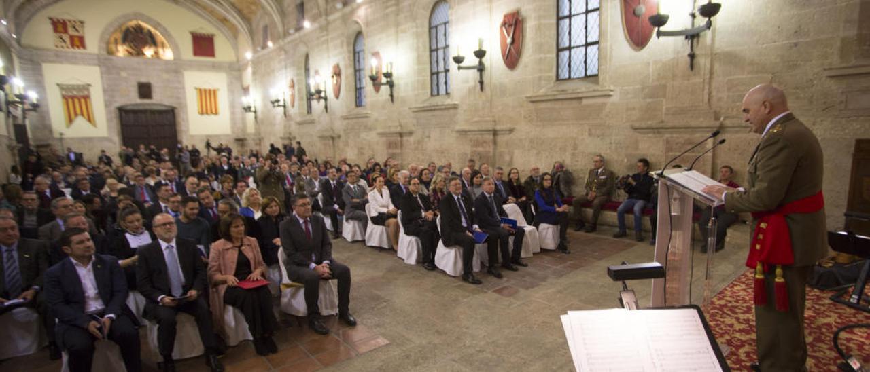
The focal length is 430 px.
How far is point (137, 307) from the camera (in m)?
4.38
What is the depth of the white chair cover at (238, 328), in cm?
395.1
